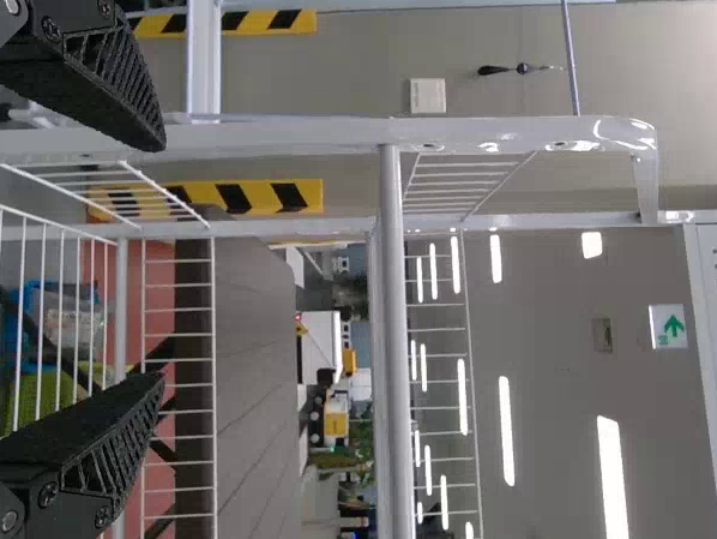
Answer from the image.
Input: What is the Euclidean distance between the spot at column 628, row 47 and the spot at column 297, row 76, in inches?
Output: 44.9 in.
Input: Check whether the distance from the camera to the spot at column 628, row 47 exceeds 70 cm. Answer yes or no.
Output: Yes.
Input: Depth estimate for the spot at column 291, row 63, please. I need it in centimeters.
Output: 161.8 cm.
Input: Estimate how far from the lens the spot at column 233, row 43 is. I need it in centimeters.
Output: 163.2 cm.
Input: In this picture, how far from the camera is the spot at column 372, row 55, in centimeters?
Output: 161.6 cm.
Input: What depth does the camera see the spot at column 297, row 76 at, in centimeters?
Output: 161.1 cm.
